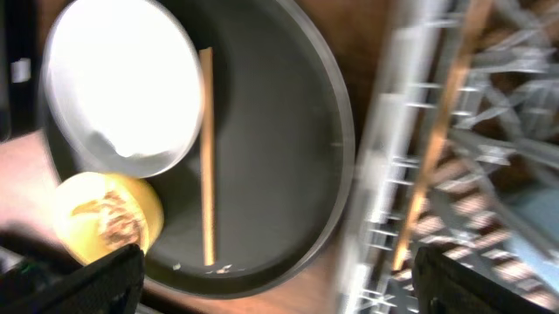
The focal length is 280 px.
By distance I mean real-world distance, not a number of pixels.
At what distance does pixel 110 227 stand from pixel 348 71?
0.330m

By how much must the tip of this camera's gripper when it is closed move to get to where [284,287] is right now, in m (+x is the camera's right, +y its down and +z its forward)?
(0.009, 0.116, 0.229)

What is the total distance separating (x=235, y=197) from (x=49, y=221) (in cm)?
29.7

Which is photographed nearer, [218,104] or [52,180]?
[218,104]

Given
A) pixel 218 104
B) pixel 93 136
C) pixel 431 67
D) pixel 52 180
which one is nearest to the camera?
pixel 431 67

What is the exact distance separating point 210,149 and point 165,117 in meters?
0.062

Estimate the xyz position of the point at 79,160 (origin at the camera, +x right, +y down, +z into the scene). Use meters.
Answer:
(-0.250, 0.005, 0.356)

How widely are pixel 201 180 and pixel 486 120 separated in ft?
0.903

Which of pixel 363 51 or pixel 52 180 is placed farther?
pixel 52 180

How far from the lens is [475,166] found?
23.4cm

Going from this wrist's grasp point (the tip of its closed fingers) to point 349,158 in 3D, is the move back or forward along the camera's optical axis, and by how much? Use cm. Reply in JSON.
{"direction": "forward", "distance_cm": 16.3}

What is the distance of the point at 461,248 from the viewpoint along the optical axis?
26.2 centimetres

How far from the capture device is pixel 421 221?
26.6 centimetres

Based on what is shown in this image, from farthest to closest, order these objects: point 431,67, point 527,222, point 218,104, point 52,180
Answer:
1. point 52,180
2. point 218,104
3. point 431,67
4. point 527,222

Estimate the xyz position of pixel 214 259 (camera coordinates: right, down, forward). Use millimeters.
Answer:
(-75, 124, 340)

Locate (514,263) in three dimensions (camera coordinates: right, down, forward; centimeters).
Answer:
(21.9, 9.9, 25.8)

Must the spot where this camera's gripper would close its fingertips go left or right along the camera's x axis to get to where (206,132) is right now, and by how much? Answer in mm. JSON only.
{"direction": "left", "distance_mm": 74}

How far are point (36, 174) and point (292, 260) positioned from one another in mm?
368

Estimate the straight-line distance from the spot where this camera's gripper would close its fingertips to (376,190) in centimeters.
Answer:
15.5

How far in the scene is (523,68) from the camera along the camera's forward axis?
208 millimetres

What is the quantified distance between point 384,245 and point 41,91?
1.366 ft

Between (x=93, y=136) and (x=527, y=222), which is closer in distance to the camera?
(x=527, y=222)

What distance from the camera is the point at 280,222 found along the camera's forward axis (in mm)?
305

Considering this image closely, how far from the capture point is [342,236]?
0.952ft

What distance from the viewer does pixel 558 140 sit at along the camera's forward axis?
216mm

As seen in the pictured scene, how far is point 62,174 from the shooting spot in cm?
35.8

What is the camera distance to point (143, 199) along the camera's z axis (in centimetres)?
31.8
